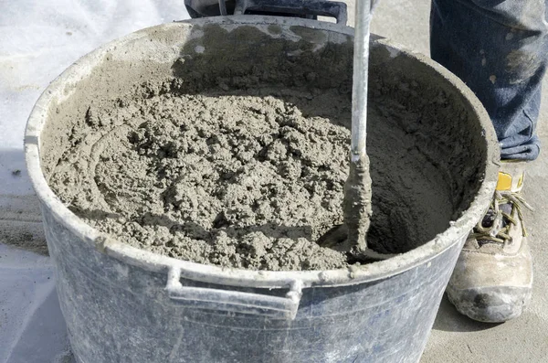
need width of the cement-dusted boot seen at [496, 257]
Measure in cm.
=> 10.0 cm
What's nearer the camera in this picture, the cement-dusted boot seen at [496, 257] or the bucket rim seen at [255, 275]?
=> the bucket rim
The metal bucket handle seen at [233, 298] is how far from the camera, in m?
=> 1.053 m
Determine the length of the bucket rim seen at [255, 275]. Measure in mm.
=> 473 mm
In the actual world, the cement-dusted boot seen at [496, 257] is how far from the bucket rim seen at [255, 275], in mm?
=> 620 mm
